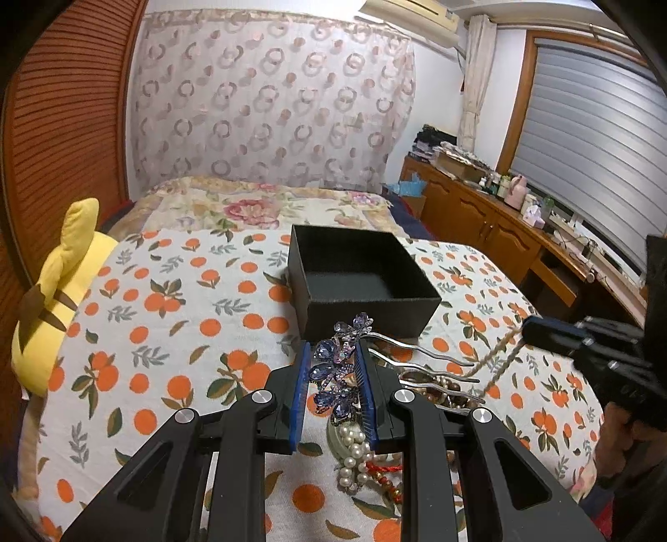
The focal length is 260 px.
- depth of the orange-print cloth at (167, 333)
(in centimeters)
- Approximately 19.8 cm.
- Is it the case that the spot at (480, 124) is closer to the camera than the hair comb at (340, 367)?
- nope
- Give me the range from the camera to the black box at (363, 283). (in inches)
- The black box at (363, 283) sits about 12.4 in away.
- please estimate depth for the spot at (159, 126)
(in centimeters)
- Looks like 135.4 cm.
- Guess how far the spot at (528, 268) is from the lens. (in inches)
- Roughly 43.9 in from the viewpoint.
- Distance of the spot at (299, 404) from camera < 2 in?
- nope
